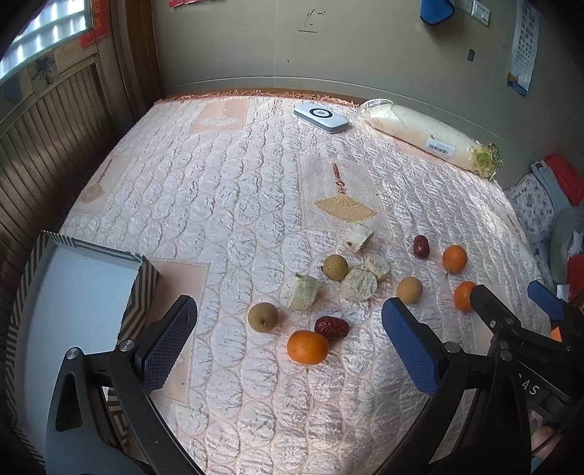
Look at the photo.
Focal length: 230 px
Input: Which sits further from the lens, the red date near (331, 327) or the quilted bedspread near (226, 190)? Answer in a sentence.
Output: For the quilted bedspread near (226, 190) versus the red date near (331, 327), the deeper object is the quilted bedspread.
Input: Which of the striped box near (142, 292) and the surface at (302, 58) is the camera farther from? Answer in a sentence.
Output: Out of the striped box near (142, 292) and the surface at (302, 58), the one further from the camera is the surface at (302, 58).
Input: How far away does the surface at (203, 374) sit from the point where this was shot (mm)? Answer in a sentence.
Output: The camera is separated from the surface at (203, 374) by 154 millimeters.
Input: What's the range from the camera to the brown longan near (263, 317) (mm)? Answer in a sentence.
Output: Measured from the camera, the brown longan near (263, 317) is 167 millimeters away.
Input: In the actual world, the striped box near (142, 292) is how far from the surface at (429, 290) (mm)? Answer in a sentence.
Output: The distance separating the striped box near (142, 292) and the surface at (429, 290) is roughly 288 millimeters.
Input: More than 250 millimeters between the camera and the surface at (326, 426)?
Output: no
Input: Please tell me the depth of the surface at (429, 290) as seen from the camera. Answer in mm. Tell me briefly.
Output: The depth of the surface at (429, 290) is 208 millimeters.
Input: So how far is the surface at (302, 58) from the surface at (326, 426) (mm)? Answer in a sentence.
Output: As the crow flies, the surface at (302, 58) to the surface at (326, 426) is 784 millimeters.
